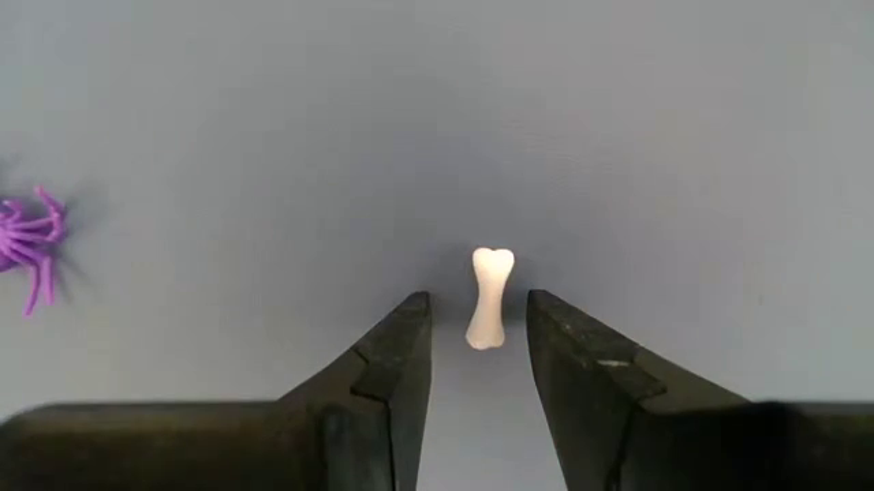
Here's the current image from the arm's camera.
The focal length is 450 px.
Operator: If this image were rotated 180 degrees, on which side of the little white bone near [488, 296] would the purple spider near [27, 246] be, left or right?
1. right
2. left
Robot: 1.
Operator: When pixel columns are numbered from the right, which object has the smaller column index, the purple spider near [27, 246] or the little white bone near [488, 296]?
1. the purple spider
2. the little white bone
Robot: 2.
